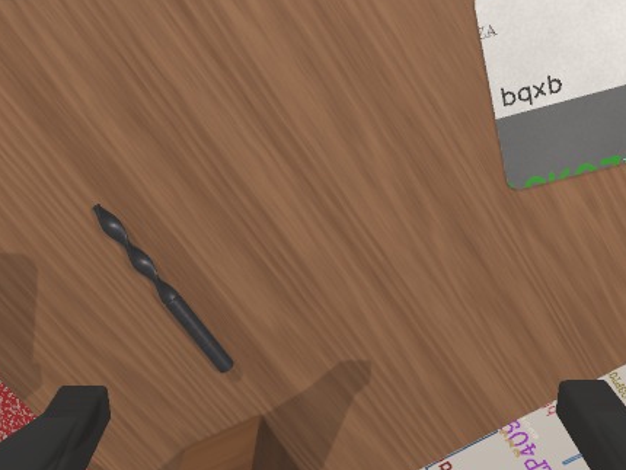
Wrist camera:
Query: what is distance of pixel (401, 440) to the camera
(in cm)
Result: ~22.3 centimetres
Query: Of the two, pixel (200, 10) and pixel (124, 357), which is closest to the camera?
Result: pixel (200, 10)
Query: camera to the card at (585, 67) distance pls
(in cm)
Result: ~17.7 centimetres
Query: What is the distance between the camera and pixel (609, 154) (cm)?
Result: ~18.5 centimetres
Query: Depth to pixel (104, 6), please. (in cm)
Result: ~17.5 centimetres
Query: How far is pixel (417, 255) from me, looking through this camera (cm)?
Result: ~19.8 centimetres
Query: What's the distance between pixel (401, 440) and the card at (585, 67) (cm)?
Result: ~12.7 centimetres
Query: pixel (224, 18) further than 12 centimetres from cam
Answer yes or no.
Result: yes
